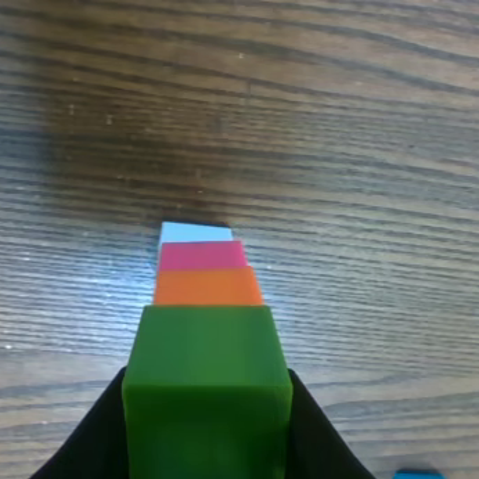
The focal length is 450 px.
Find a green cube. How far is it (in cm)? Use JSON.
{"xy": [208, 386], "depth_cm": 7.3}
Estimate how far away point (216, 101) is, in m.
0.15
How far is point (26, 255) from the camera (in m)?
0.17
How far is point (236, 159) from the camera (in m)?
0.16
